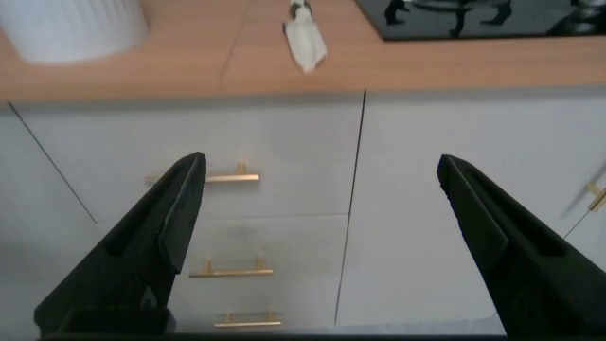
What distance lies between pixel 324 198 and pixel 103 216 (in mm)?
366

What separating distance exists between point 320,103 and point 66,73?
0.289 metres

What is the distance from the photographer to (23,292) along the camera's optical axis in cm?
70.7

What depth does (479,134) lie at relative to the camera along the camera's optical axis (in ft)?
1.440

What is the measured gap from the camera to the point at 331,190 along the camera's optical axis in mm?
512

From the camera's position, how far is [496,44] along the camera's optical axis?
14.75 inches

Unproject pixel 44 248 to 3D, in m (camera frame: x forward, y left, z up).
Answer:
(0.569, 0.474, -0.147)

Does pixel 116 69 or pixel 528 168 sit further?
pixel 528 168

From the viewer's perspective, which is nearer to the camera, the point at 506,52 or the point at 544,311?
the point at 544,311

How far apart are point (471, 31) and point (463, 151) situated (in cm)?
16.6

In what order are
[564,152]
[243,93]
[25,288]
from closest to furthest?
1. [243,93]
2. [564,152]
3. [25,288]

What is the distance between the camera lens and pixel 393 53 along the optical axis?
35.9cm

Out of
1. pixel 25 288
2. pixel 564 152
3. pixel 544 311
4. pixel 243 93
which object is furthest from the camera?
pixel 25 288

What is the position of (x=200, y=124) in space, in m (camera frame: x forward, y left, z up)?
(0.390, 0.126, 0.057)

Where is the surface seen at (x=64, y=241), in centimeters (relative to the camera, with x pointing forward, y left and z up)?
(55.2, 42.3, -12.9)

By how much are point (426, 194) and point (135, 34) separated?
1.624 feet

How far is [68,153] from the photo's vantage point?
0.407m

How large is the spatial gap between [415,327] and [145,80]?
0.929 meters

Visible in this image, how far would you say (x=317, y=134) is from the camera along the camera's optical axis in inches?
16.55

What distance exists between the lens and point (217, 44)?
1.201ft

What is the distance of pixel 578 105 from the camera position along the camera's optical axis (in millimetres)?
401

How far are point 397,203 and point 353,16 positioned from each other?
310 millimetres
